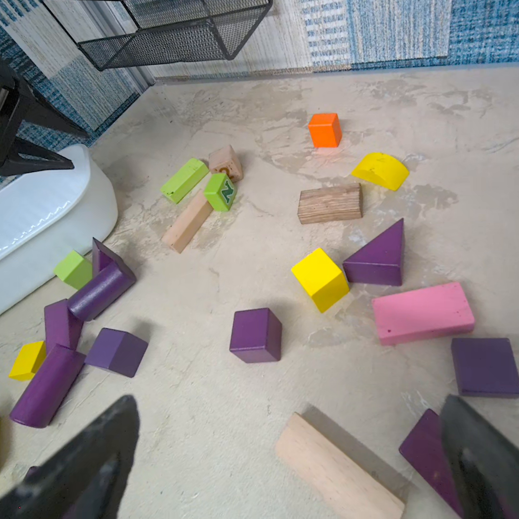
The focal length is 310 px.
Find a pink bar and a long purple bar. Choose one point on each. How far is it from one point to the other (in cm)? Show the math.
Pink bar: at (418, 315), depth ≈ 20.8 cm
Long purple bar: at (38, 404), depth ≈ 26.1 cm
Gap across the image ≈ 31.2 cm
Depth gap = 26.1 − 20.8 = 5.3 cm
Total distance = √(gap across the image² + depth gap²) = √(31.2² + 5.3²) = 31.6 cm
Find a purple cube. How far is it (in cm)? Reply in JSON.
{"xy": [256, 330], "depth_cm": 22.5}
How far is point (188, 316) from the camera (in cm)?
29.0
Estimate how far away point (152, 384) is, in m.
0.264
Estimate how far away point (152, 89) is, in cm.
65.1
